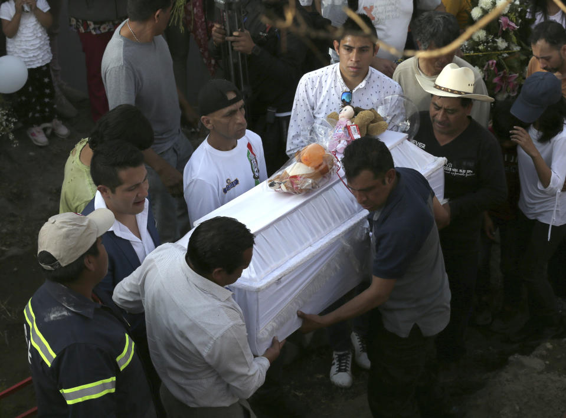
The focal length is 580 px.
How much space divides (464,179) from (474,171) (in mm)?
76

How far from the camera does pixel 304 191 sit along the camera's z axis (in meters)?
3.00

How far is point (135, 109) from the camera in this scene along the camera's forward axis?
325 centimetres

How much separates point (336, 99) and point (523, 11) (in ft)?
7.14

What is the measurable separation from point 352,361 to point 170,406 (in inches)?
72.9

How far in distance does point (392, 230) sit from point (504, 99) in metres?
2.52

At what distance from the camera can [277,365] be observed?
11.1ft

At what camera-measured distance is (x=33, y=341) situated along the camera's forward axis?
211cm

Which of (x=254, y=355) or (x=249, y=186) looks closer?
(x=254, y=355)

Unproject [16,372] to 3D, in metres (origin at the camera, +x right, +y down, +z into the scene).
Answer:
(-1.94, 1.19, 4.23)

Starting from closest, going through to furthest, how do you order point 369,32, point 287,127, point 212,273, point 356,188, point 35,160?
point 212,273 → point 356,188 → point 369,32 → point 287,127 → point 35,160

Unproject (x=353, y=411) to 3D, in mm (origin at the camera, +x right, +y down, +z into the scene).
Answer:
(466, 1347, 3861)

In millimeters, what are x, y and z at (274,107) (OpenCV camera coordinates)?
(-74, -856, 4879)

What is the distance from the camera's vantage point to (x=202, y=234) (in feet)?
7.59

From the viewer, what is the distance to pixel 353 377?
4121 mm

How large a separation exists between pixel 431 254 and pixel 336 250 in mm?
479

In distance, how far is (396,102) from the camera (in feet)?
12.5

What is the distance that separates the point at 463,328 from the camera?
4.04 m

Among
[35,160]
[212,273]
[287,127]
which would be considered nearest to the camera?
[212,273]

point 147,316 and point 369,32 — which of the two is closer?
point 147,316

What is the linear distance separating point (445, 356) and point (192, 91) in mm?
4506

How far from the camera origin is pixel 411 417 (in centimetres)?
328

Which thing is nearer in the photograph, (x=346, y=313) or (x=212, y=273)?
(x=212, y=273)
